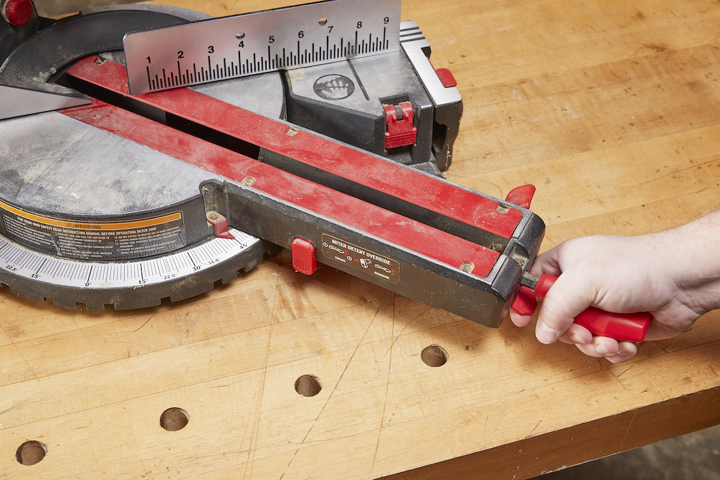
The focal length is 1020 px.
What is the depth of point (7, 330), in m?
0.862
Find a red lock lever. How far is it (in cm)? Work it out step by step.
Position in the image: (586, 317)
Edge pixels: (519, 290), (645, 332)
Size in pixels = √((645 − 519)² + (332 − 290)²) = 133 px
Physical size ≈ 10.5 cm
Distance from the camera = focal length × physical size / size in pixels = 1020 × 10.5 / 133 = 80.5 cm
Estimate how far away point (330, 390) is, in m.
0.834
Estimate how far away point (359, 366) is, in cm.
84.9
